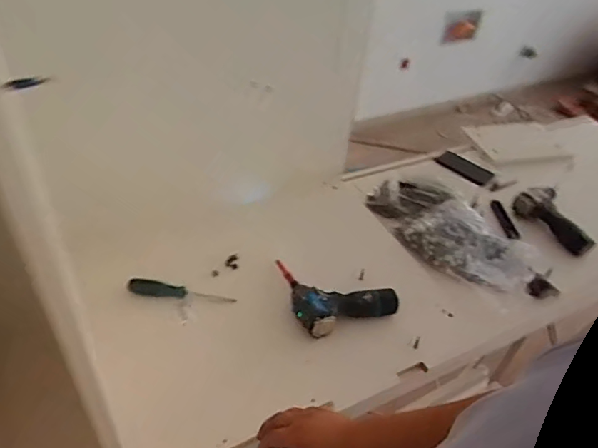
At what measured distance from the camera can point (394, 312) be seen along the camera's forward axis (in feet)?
3.402

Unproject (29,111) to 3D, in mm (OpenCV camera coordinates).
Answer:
(-464, -194, 867)

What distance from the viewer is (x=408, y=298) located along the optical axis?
3.665 ft

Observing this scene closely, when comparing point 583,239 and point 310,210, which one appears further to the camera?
point 583,239

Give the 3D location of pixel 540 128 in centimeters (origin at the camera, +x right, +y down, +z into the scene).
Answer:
(98.8, -39.3, 205.9)

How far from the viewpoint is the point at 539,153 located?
1.892 meters

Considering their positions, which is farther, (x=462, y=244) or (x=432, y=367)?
(x=462, y=244)

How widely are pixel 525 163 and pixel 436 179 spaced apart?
21.74 inches

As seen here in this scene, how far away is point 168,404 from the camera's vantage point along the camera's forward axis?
2.950 feet

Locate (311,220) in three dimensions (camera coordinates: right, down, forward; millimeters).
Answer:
(29, -9, 1177)

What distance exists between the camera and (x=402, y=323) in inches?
42.42

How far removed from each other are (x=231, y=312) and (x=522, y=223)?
2.928 ft

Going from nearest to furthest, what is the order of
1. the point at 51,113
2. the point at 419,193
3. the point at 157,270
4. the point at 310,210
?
the point at 51,113, the point at 157,270, the point at 310,210, the point at 419,193

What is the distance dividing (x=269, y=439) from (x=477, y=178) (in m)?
1.235

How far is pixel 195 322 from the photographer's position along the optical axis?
98.6 cm

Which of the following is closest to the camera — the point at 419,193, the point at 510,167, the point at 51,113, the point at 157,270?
the point at 51,113

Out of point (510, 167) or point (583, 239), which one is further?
point (510, 167)

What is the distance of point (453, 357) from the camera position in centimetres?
107.3

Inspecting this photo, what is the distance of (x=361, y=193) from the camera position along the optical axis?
141.3cm

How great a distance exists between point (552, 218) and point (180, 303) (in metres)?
1.083

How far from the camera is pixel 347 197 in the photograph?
1.377 m

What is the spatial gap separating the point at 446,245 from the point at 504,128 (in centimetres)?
97.6

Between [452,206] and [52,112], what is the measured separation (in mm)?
998
